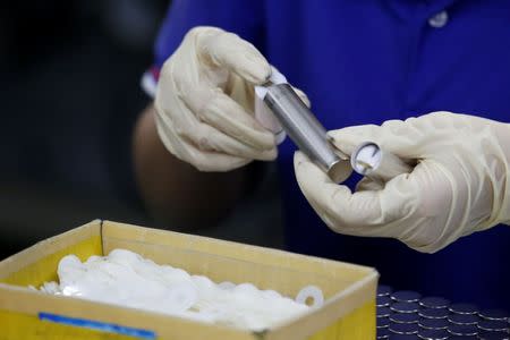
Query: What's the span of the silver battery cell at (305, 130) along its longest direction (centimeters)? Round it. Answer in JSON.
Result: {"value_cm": 7}
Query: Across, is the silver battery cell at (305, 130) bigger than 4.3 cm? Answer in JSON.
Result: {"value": false}
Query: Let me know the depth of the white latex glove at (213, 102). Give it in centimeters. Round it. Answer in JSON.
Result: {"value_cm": 86}
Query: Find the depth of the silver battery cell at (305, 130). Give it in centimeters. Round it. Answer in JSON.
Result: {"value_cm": 77}
